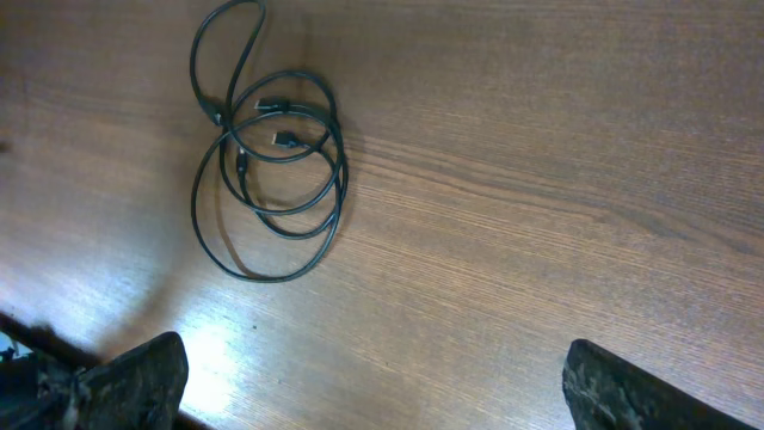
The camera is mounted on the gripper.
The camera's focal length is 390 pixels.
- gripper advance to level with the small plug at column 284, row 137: 35.0 cm
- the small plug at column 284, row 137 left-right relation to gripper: Left
